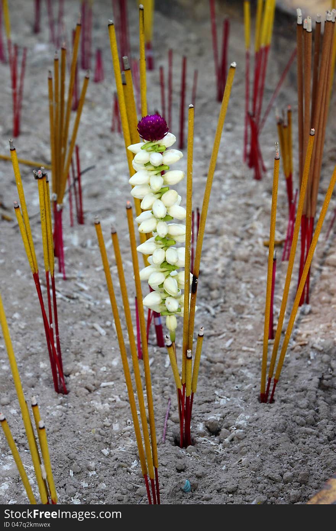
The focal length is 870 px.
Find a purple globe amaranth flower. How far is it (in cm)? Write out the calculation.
Position in the image: (152, 127)
Edges: (137, 129), (167, 126)
Size in the image = √((167 - 137)² + (129 - 126)²) = 30 px
Actual size ≈ 1.9 cm
Distance from the camera = focal length · actual size / size in the image = 870 · 1.9 / 30 = 55.1 cm
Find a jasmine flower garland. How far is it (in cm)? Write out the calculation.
Position in the image: (160, 217)
Edges: (152, 115), (171, 334)
Size in the image = √((171 - 152)² + (334 - 115)²) = 220 px
Actual size ≈ 14.8 cm
Distance from the camera = focal length · actual size / size in the image = 870 · 14.8 / 220 = 58.5 cm
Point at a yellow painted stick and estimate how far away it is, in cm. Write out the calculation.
Position in the image: (207, 201)
Edges: (188, 347), (232, 62)
Size in the image = √((232 - 188)² + (347 - 62)²) = 288 px
Actual size ≈ 18.8 cm
Distance from the camera = focal length · actual size / size in the image = 870 · 18.8 / 288 = 56.8 cm
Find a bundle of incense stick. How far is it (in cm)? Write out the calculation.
Position in the image: (311, 115)
Edges: (303, 302), (318, 15)
Size in the image = √((318 - 303)² + (302 - 15)²) = 287 px
Actual size ≈ 23.7 cm
Distance from the camera = focal length · actual size / size in the image = 870 · 23.7 / 287 = 71.8 cm
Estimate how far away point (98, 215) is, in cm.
96.8
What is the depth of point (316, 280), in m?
0.83
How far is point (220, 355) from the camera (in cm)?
76.5
